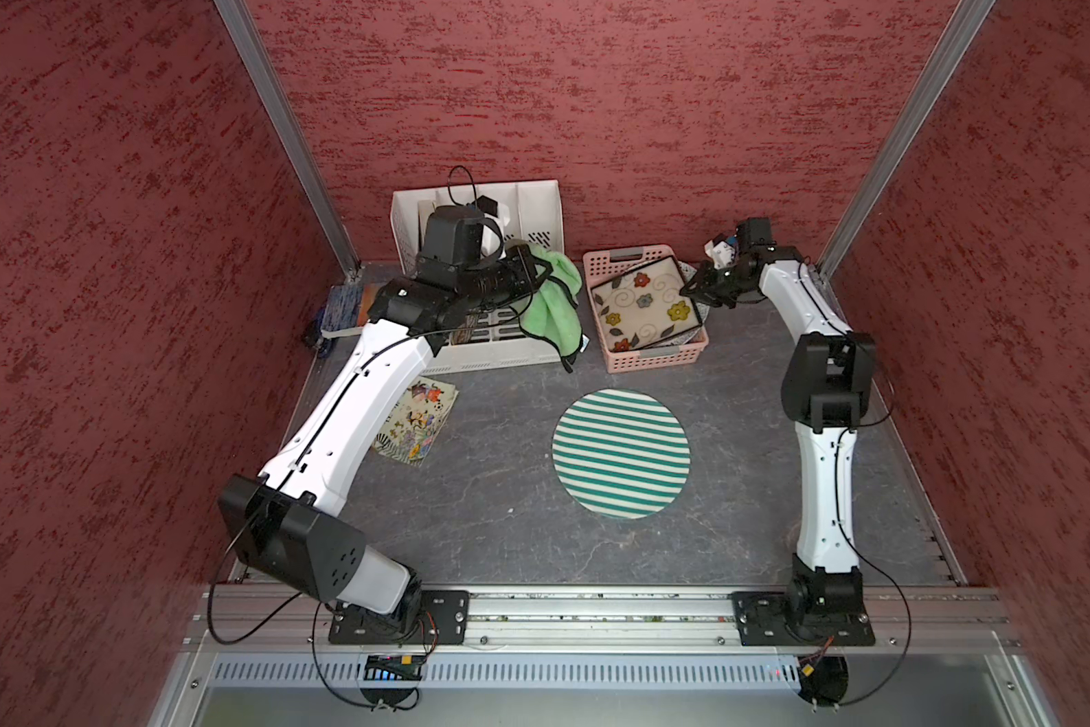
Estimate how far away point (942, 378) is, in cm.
90.1
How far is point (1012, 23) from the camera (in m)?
0.760
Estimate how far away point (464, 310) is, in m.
0.566
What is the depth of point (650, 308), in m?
1.089
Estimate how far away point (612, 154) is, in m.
1.025
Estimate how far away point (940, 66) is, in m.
0.866
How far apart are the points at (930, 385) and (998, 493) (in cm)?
20.7
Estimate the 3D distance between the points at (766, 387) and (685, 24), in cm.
69.5
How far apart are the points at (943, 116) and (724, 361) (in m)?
0.595
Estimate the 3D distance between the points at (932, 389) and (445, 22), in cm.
108.2
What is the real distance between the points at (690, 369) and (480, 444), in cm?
45.4
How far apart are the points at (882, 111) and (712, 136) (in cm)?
32.2
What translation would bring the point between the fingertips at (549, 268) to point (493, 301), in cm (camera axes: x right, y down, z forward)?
-6.9, 5.1, -10.2
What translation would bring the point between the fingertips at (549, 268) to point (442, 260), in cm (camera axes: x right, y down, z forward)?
-11.2, 0.8, -19.3
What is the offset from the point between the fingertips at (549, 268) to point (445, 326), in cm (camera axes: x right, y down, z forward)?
-10.4, 8.0, -21.5
